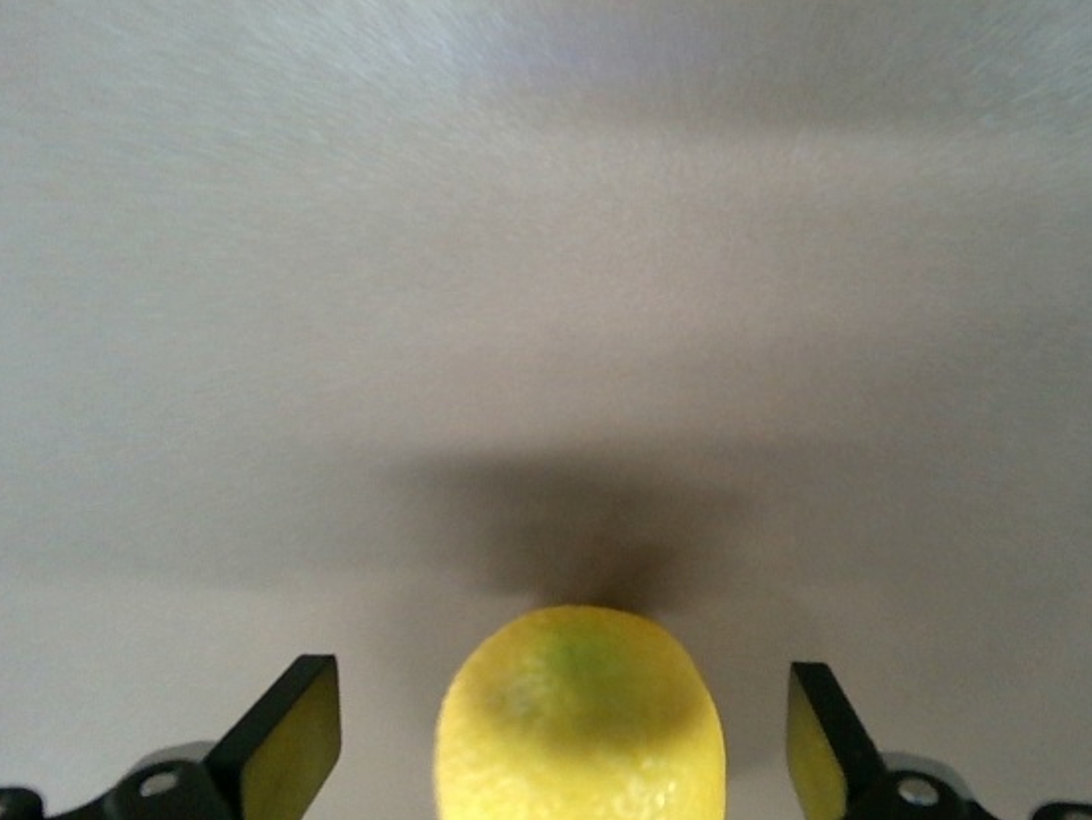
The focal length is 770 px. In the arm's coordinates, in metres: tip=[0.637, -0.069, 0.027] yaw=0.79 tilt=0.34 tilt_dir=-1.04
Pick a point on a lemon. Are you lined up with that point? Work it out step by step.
Lemon: pixel (580, 744)
Spot straight below the gripper: (565, 699)
Offset right in the picture ~ 0.007 m
Offset up in the picture ~ 0.013 m, after correcting for the viewing angle (in raw pixels, the point is below the landing spot)
Picture right, in the arm's axes = (cos(yaw), sin(yaw)) = (cos(0.79), sin(0.79)) = (0.704, 0.710)
Picture up, in the arm's axes = (-sin(yaw), cos(yaw)) = (-0.710, 0.704)
Move = offset right * picture right + offset up * picture up = 0.007 * (0.704, 0.710) + 0.013 * (-0.710, 0.704) = (-0.004, 0.014) m
New position = tip + move = (0.637, -0.069) + (-0.004, 0.014) = (0.633, -0.055) m
Distance to move = sqrt((-0.004)**2 + 0.014**2) = 0.015 m
Lined up (within 0.02 m)? 0.015 < 0.02, so yes
